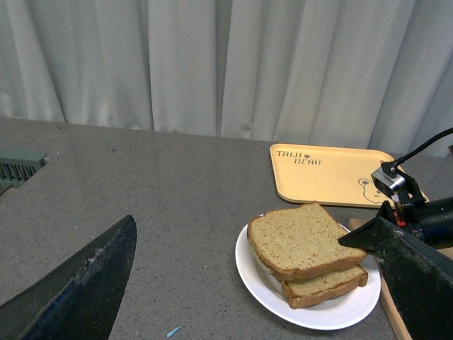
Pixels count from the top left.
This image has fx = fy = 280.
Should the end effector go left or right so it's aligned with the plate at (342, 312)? Right
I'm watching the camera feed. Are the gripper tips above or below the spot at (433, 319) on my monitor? Above
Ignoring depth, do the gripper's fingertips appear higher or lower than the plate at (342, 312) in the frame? Higher
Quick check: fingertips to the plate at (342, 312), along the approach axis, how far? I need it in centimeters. 13.4 cm
